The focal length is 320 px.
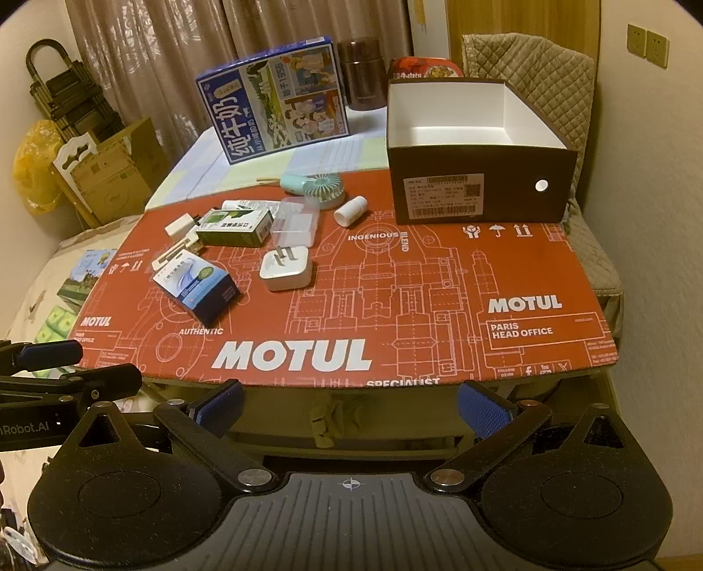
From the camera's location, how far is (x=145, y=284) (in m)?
0.459

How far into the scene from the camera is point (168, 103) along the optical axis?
146.9 centimetres

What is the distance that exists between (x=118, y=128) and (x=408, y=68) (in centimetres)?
194.1

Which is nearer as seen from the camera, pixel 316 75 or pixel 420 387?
pixel 420 387

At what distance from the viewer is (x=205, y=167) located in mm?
690

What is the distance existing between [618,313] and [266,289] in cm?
89.5

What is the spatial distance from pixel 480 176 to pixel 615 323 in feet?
2.384

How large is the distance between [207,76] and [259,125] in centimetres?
16.1

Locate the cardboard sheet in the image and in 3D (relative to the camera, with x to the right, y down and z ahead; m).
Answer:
(440,308), at (0.096, 0.004, 0.342)

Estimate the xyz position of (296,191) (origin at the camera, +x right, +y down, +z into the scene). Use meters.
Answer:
(-0.088, -0.186, 0.518)

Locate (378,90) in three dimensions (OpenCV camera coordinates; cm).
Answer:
(7.3, -53.7, 70.0)

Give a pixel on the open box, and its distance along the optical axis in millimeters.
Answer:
(479, 193), 377 millimeters

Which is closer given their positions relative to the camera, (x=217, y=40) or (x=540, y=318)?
(x=540, y=318)

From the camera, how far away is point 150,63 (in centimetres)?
123.1

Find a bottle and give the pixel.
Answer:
(350,211)

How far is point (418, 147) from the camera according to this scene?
33.9cm

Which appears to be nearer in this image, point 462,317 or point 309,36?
point 462,317

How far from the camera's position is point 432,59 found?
624 millimetres

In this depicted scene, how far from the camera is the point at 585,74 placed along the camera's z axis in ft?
1.894

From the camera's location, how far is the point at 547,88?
0.650 metres

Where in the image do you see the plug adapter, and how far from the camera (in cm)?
(286, 269), 37.9 cm
